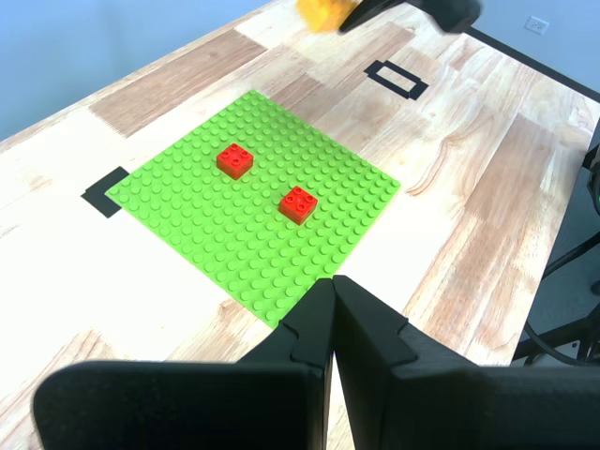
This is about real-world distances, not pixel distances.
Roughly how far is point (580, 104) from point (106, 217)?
2.586 ft

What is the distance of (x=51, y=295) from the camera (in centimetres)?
34.3

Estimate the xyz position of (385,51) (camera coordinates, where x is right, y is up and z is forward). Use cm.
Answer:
(15.8, 30.9, 65.3)

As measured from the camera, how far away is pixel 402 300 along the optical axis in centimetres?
39.6

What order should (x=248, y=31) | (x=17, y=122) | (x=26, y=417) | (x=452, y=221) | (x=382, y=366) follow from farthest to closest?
(x=17, y=122) → (x=248, y=31) → (x=452, y=221) → (x=26, y=417) → (x=382, y=366)

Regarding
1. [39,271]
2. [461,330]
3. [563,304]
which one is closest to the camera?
[39,271]

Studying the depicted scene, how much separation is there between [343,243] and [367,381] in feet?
1.167

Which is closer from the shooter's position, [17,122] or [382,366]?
[382,366]

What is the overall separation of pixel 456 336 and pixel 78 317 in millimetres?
372

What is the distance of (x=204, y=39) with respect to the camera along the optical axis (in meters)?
0.592

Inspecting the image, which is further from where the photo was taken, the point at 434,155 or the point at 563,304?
the point at 563,304

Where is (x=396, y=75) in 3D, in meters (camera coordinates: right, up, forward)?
(0.166, 0.251, 0.619)

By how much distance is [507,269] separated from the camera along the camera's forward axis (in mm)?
439

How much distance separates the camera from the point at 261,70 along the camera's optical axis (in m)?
0.570

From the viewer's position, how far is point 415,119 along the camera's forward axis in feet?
1.849

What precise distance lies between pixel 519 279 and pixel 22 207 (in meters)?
0.562

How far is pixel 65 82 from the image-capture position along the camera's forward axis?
0.995 m

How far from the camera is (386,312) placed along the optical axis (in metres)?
0.078

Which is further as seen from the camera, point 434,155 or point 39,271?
point 434,155

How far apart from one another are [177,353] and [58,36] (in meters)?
0.961

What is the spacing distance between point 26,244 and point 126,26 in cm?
93.0

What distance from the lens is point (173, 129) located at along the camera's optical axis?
47.6 centimetres

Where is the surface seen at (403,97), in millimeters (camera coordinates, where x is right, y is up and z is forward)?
(170, 202, 588)
